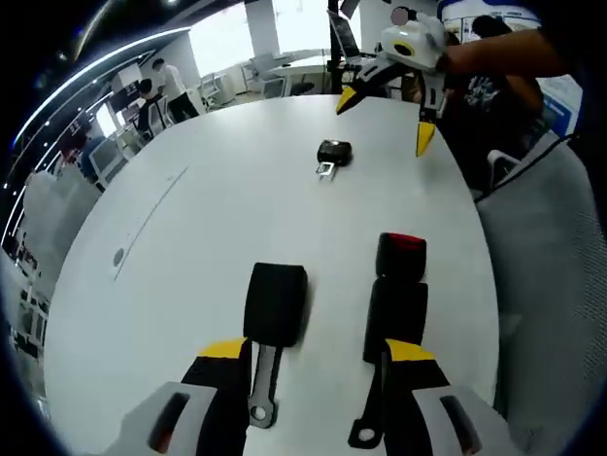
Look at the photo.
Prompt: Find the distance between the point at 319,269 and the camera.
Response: 22.0 centimetres

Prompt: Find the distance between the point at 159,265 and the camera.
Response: 25.9 centimetres

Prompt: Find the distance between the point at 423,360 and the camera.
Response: 6.8 centimetres

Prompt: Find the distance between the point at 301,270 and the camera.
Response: 19.5 centimetres

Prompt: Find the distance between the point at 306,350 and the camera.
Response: 16.7 centimetres

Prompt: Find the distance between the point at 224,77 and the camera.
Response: 305.7 centimetres

